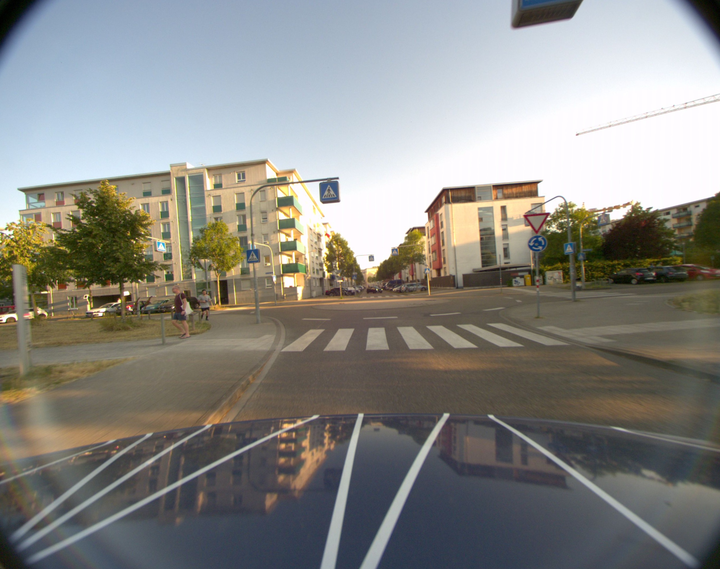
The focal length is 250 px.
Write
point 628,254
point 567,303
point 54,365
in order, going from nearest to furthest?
point 54,365 → point 567,303 → point 628,254

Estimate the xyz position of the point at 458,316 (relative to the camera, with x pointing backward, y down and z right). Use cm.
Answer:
(-1166, 133, 446)

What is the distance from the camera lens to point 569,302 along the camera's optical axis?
15.2 meters

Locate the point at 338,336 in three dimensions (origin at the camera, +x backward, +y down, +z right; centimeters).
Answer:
(-819, 160, -75)

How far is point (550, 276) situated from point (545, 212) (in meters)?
13.6

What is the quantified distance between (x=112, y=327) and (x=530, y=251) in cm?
1736

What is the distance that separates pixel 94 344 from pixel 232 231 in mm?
26485

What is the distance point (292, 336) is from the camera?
854 cm

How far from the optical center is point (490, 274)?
30093 mm

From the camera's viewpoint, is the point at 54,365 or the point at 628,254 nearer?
the point at 54,365

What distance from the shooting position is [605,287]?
21.7 metres

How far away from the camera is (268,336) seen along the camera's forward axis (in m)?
8.67

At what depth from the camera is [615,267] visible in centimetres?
2816

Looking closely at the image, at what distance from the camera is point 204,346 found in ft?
25.0

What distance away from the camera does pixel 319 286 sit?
45986 millimetres

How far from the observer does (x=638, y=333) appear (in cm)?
654

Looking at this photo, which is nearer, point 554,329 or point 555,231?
point 554,329

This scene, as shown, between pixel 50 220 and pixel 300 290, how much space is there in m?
36.7

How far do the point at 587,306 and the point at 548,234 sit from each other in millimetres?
15976

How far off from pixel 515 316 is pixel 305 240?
32506 mm

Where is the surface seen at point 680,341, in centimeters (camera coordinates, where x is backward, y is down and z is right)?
(-556, 118, 702)

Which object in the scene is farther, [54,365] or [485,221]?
[485,221]

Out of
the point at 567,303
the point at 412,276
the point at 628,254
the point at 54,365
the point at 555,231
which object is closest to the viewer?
the point at 54,365
